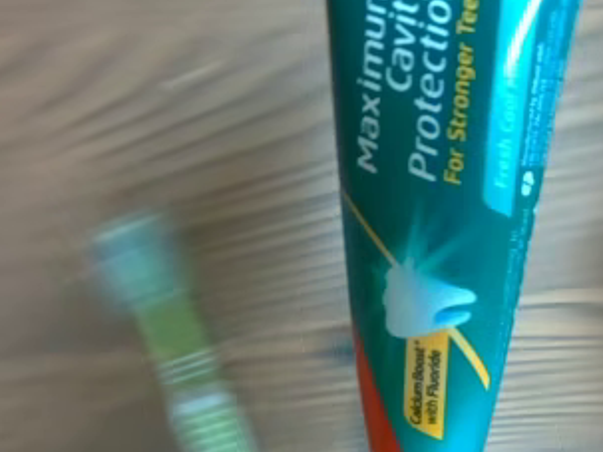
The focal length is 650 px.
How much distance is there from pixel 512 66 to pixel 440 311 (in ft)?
0.098

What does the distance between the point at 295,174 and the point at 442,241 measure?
203mm

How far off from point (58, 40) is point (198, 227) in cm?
8.9

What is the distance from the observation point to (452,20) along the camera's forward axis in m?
0.072

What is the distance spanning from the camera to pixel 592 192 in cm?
27.0

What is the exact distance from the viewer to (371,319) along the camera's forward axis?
81 millimetres

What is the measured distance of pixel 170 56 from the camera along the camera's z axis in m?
0.278

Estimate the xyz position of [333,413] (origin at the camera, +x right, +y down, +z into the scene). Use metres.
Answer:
(0.014, 0.081, 0.279)

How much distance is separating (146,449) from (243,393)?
46mm

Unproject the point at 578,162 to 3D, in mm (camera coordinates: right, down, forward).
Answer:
(121, -29, 270)

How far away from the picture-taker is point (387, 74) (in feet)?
0.246

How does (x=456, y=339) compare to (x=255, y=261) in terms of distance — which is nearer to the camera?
(x=456, y=339)

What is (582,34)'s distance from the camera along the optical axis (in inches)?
10.55

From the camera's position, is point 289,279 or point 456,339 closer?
point 456,339

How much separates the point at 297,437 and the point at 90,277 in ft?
0.353

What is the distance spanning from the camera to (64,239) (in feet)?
0.928

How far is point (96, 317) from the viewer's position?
283 mm

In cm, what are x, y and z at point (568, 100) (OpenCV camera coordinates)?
(11.6, -5.5, 26.9)

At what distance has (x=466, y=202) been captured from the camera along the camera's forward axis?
7.5 cm

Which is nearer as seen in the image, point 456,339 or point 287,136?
point 456,339

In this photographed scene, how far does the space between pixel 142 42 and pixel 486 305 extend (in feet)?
0.768
